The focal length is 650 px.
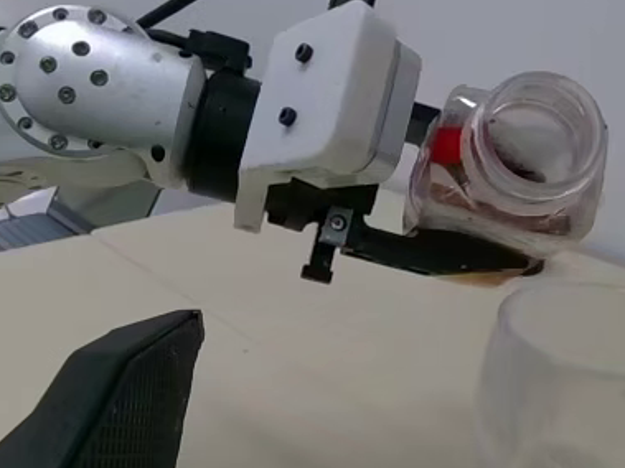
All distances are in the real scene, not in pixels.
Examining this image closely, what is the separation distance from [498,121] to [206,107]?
0.344 feet

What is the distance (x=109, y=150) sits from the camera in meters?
0.24

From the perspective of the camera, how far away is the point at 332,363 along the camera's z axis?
47.5 centimetres

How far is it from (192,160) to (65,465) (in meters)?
0.19

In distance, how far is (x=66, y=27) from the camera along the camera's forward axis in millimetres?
233

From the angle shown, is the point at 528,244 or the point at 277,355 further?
the point at 277,355

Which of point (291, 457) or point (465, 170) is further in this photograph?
point (291, 457)

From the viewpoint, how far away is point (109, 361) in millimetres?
75

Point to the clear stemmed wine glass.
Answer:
[573,458]

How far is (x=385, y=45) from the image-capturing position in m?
0.18

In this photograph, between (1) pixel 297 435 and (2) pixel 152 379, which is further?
(1) pixel 297 435

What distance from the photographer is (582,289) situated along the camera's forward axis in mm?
197

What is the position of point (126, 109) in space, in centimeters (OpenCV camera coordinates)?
(-6.4, -4.3, 23.2)

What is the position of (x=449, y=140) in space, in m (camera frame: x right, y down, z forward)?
(0.043, -0.029, 0.206)

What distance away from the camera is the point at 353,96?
180 millimetres

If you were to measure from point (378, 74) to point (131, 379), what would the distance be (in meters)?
0.13

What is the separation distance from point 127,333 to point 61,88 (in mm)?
168

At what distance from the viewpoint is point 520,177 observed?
196 mm
